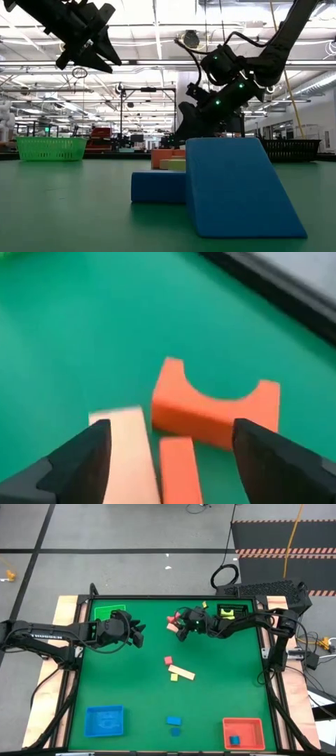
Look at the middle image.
Depth aside, aligning with the cream bar located at (125, 470) needs a move of 1.8 cm left and 3.6 cm down.
Aligning the claw with the small red bar located at (180, 480) in the tool frame takes 0.6 cm right and 3.1 cm down.
Along the gripper's pointing direction, the small red bar located at (180, 480) lies ahead of the fingertips by 1.1 cm.
The forward distance from the fingertips along the tool axis to the cream bar located at (125, 470) is 2.3 cm.
